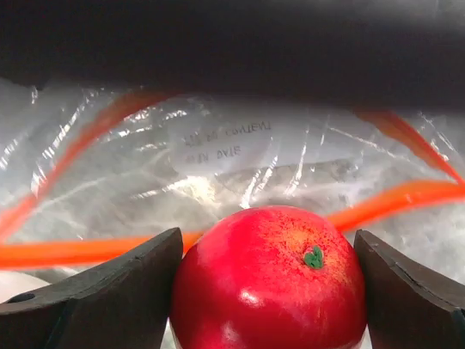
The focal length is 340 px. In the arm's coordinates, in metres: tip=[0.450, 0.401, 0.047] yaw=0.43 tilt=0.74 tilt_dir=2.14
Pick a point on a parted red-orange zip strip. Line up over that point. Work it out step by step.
Parted red-orange zip strip: pixel (410, 197)
Where the gripper would land: (267, 237)
Error right in the picture: about 0.067 m
Error up in the picture: about 0.016 m
Picture right, in the arm's axes = (cos(yaw), sin(yaw)) = (cos(0.43), sin(0.43)) = (0.909, 0.417)
Picture up, in the arm's axes = (-sin(yaw), cos(yaw)) = (-0.417, 0.909)
Move = error right * picture right + error up * picture up = 0.067 * (0.909, 0.417) + 0.016 * (-0.417, 0.909) = (0.054, 0.042) m
New position = tip + move = (0.450, 0.401) + (0.054, 0.042) = (0.504, 0.443) m
Distance to move = sqrt(0.054^2 + 0.042^2) = 0.068 m
Already lined up (within 0.02 m)? 0.068 >= 0.02, so no
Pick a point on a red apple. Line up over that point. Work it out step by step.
Red apple: pixel (268, 317)
Where the gripper would land: (267, 237)
Error right in the picture: about 0.010 m
Error up in the picture: about -0.007 m
Picture right, in the arm's axes = (cos(yaw), sin(yaw)) = (cos(0.43), sin(0.43)) = (0.909, 0.417)
Picture up, in the arm's axes = (-sin(yaw), cos(yaw)) = (-0.417, 0.909)
Move = error right * picture right + error up * picture up = 0.010 * (0.909, 0.417) + (-0.007) * (-0.417, 0.909) = (0.012, -0.002) m
New position = tip + move = (0.450, 0.401) + (0.012, -0.002) = (0.462, 0.399) m
Distance to move = sqrt(0.012^2 + (-0.002)^2) = 0.012 m
Already lined up (within 0.02 m)? 0.012 < 0.02, so yes
